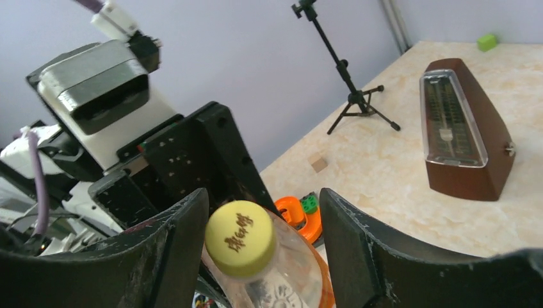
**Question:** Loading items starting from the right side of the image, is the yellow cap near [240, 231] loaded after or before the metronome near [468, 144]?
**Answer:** After.

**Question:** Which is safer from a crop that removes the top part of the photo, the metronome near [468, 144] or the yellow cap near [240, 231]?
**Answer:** The yellow cap.

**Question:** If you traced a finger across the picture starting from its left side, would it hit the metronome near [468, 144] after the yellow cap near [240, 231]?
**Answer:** Yes.

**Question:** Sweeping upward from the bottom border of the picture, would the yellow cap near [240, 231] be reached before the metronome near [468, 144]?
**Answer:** Yes.

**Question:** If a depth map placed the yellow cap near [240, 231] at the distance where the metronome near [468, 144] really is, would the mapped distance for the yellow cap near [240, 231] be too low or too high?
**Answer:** Too high.

